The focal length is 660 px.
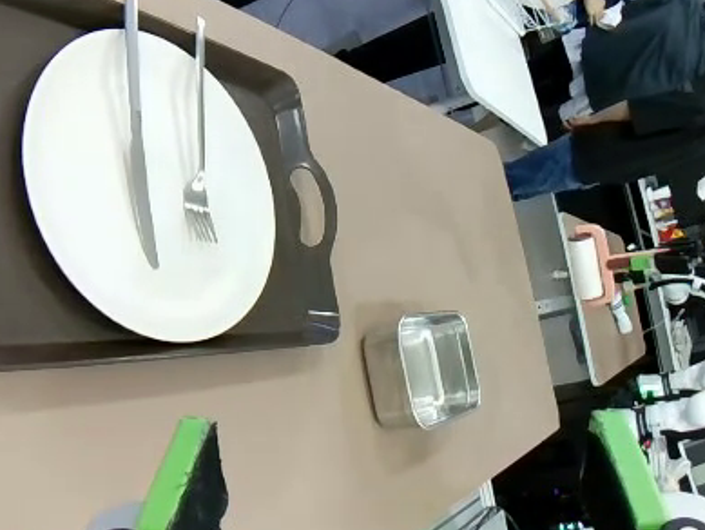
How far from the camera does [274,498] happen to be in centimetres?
54.4

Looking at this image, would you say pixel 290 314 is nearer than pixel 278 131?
Yes

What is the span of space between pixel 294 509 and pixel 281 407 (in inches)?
3.65

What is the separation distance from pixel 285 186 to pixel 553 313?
1860mm

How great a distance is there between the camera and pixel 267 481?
1.786 ft

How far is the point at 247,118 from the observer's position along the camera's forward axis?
0.64 meters

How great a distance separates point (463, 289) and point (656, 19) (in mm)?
2354

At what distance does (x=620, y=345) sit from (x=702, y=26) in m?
1.52

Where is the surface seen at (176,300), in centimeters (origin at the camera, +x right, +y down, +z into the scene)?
(-13.4, 2.7, 49.1)

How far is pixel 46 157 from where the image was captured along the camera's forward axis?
41.5 centimetres

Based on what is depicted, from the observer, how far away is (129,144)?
48.8cm

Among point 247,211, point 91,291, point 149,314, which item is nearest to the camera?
point 91,291

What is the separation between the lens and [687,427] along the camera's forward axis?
195.5 centimetres

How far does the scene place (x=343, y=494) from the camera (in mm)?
621

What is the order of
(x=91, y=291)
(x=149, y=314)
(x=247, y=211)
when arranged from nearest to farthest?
(x=91, y=291), (x=149, y=314), (x=247, y=211)

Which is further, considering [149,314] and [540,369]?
[540,369]

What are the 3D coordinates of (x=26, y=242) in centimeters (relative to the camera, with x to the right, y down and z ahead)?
(-21.9, -1.4, 40.6)

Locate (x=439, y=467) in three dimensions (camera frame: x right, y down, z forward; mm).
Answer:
(106, 252, 790)

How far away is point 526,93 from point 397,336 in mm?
1244

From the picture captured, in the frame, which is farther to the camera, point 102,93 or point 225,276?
point 225,276

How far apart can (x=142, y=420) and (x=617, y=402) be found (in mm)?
2178

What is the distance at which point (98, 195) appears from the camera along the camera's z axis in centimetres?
45.2

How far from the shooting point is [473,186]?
113.8 cm
